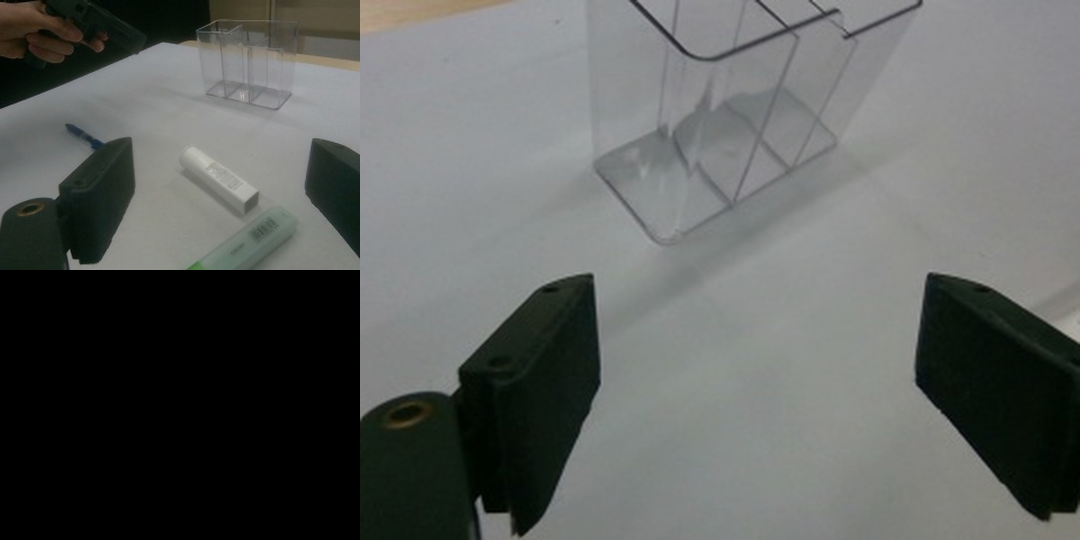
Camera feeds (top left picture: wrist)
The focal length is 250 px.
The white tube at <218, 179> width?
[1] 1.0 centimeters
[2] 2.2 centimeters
[2]
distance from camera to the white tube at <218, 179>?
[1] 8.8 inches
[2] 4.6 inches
[1]
